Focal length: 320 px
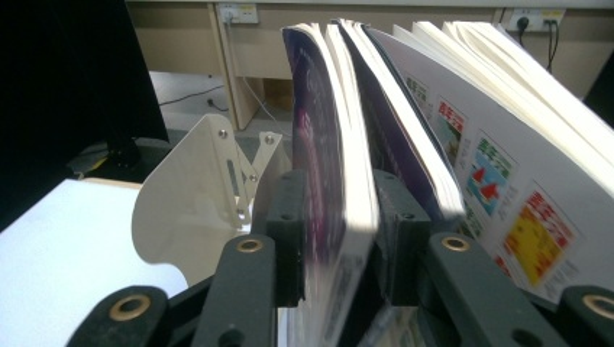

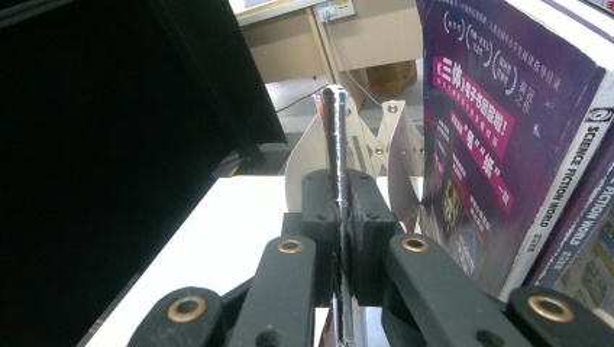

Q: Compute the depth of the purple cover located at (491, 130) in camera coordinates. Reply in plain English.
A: The depth at the purple cover located at (491, 130) is 6.4 inches.
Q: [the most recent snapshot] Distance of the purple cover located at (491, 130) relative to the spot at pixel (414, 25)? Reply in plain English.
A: A string stretched from the spot at pixel (414, 25) to the purple cover located at (491, 130) would measure 55.2 inches.
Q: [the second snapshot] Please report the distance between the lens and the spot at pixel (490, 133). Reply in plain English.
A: The distance from the camera to the spot at pixel (490, 133) comes out to 6.4 inches.
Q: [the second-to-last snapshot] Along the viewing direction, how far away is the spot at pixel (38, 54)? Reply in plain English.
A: The spot at pixel (38, 54) appears at a camera distance of 45.6 inches.
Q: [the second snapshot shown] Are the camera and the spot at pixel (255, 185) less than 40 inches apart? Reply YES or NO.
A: YES
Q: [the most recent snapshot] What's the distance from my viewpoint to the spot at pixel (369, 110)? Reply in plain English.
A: The distance from the camera to the spot at pixel (369, 110) comes out to 73.9 inches.
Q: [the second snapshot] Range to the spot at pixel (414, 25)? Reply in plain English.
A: The spot at pixel (414, 25) appears at a camera distance of 53.5 inches.
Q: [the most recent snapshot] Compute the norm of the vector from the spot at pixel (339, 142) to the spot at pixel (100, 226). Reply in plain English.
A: The estimated distance from the spot at pixel (100, 226) to the spot at pixel (339, 142) is 49.8 inches.
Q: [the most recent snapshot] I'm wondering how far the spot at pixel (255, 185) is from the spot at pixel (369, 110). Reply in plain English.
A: The distance from the spot at pixel (369, 110) to the spot at pixel (255, 185) is 57.4 inches.
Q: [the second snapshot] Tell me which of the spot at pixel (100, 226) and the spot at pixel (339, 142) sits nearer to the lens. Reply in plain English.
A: Between the spot at pixel (339, 142) and the spot at pixel (100, 226), the nearer to the camera turns out to be the spot at pixel (339, 142).
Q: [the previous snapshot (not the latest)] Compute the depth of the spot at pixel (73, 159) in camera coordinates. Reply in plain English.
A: The camera sees the spot at pixel (73, 159) at a depth of 55.0 inches.
